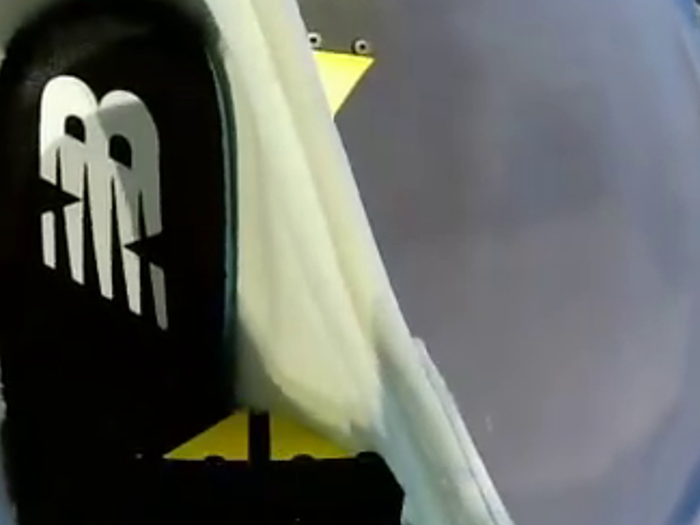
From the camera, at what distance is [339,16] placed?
3.49 inches

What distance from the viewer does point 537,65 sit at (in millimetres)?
178

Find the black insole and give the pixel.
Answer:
(104,270)

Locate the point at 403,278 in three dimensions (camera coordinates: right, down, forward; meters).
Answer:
(0.019, 0.006, 0.155)

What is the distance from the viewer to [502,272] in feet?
0.56

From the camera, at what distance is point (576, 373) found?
0.19 metres

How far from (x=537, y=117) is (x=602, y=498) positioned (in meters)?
0.21

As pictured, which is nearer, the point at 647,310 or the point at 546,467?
the point at 546,467

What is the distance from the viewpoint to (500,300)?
0.17 m

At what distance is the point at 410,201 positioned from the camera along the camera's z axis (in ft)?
0.51

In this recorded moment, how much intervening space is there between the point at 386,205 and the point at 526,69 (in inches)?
3.70

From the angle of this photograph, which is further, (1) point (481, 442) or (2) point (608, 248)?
(2) point (608, 248)

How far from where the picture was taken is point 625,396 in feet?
0.68

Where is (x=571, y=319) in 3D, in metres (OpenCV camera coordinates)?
(0.100, 0.026, 0.187)

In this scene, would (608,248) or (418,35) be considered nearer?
(418,35)

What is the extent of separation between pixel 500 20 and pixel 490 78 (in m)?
0.03

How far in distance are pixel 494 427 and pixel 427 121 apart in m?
0.12

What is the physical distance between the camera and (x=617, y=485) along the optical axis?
21.5 centimetres
